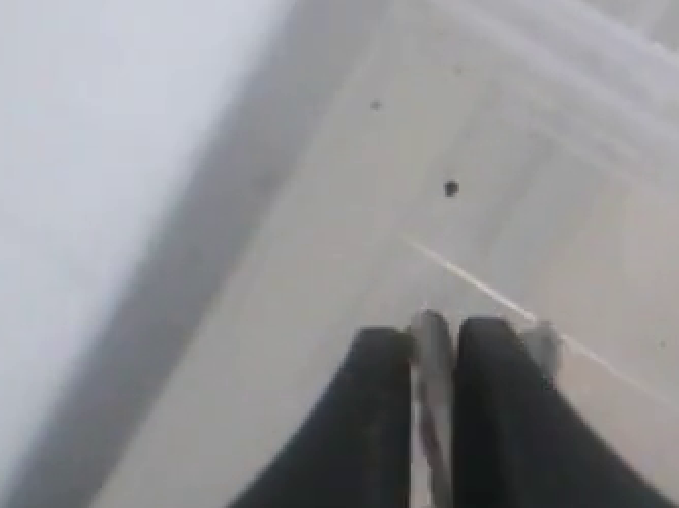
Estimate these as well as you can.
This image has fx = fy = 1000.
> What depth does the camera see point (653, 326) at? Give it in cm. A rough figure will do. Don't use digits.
twenty-eight centimetres
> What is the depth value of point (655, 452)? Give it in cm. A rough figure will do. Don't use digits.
twenty-eight centimetres
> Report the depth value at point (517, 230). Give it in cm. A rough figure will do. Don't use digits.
twenty-nine centimetres
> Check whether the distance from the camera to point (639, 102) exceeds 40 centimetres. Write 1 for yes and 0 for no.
0
